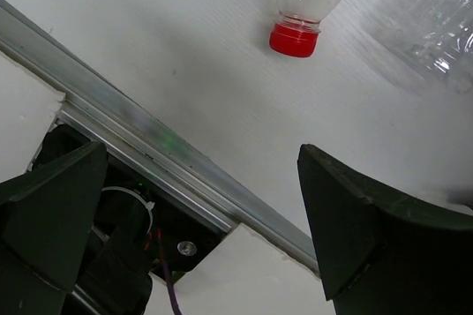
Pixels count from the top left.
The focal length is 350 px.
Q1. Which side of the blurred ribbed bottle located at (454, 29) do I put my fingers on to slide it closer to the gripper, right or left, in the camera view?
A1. right

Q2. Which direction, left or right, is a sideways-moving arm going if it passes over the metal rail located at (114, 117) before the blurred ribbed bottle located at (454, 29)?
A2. right

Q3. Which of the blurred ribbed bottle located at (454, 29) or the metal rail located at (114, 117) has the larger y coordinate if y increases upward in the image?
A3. the blurred ribbed bottle

